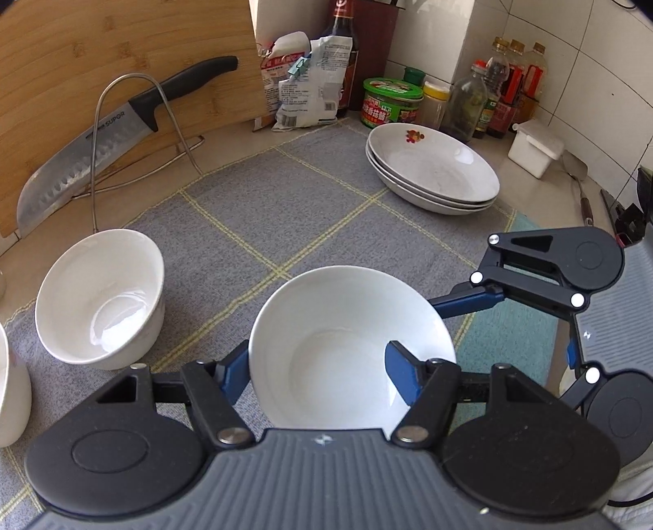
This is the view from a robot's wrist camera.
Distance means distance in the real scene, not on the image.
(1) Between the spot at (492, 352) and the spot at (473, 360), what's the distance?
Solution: 2.5 centimeters
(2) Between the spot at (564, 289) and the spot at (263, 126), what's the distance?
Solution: 44.4 centimeters
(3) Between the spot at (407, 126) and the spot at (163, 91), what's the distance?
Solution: 33.1 centimeters
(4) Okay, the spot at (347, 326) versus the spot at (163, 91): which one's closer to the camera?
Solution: The spot at (347, 326)
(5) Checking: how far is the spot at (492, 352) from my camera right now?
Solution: 23.5 centimeters
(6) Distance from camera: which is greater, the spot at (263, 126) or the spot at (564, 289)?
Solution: The spot at (263, 126)
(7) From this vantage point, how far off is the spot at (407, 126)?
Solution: 39.8 centimeters
